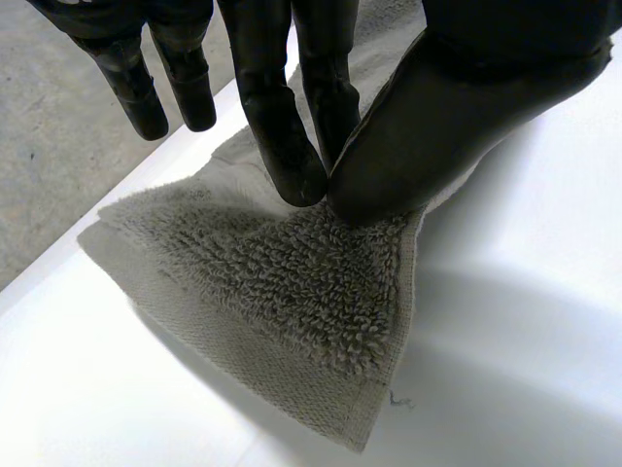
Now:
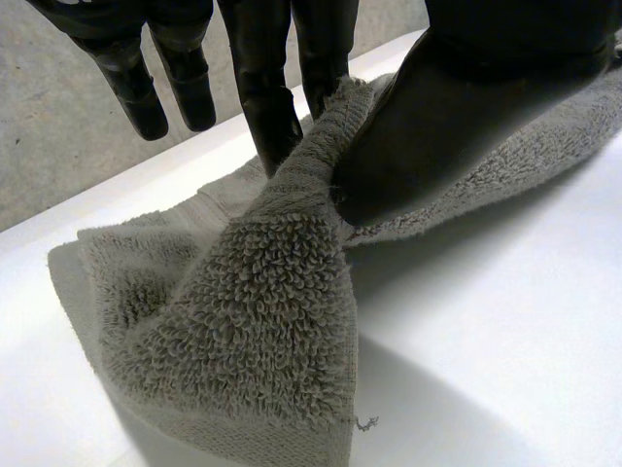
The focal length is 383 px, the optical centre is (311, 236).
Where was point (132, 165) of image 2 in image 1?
[148, 154]
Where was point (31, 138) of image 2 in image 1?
[44, 150]
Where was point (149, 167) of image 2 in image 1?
[166, 151]
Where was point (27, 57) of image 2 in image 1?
[14, 66]
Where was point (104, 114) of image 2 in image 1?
[106, 107]
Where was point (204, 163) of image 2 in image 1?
[221, 131]
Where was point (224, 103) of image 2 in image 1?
[222, 65]
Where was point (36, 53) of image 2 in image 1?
[21, 59]
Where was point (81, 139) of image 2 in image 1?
[91, 139]
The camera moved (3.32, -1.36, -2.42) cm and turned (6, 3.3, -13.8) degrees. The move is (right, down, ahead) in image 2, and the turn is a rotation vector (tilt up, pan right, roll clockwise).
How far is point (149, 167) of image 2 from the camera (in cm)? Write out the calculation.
Match in image 1: (166, 151)
Lens distortion: small
Corrected for the turn = (166, 151) rotated by (-6, -3.3, 13.8) degrees = (164, 156)
Disparity in x = 164 - 149 = 15 px
Pixels from centre = 164 - 311 = -147 px
Depth = (focal length · move right - pixels from centre · move ahead) / disparity = (383 · 3.32 - (-147) · (-2.42)) / 15 = (1271.56 - 355.74) / 15 = 915.82 / 15 = 61.1 cm
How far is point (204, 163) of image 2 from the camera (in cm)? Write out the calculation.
Match in image 1: (221, 131)
Lens distortion: small
Corrected for the turn = (221, 131) rotated by (-6, -3.3, 13.8) degrees = (223, 151)
Disparity in x = 223 - 204 = 19 px
Pixels from centre = 223 - 311 = -88 px
Depth = (focal length · move right - pixels from centre · move ahead) / disparity = (383 · 3.32 - (-88) · (-2.42)) / 19 = (1271.56 - 212.96) / 19 = 1058.6 / 19 = 55.7 cm
